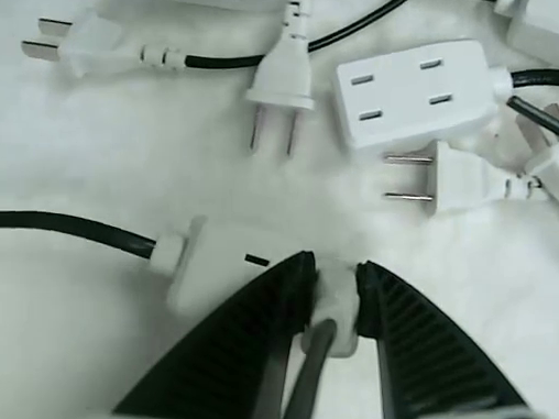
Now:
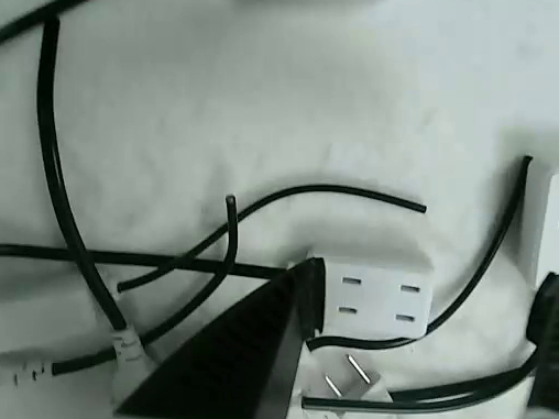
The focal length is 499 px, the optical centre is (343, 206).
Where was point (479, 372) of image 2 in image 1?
out of view
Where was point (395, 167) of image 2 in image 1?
out of view
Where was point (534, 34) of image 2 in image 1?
out of view
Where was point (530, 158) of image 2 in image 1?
out of view
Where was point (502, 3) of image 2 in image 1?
out of view
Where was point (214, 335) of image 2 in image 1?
on the gripper
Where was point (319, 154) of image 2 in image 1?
out of view
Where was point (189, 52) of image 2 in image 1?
out of view
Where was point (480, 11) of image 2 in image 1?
out of view
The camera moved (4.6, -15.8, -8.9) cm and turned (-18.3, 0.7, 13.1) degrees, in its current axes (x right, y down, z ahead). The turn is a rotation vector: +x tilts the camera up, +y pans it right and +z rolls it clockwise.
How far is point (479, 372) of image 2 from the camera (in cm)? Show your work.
In image 1: out of view, so can't triangulate
Depth ~ 21.5 cm
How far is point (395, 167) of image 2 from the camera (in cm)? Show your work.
In image 1: out of view, so can't triangulate
Depth ~ 19.6 cm
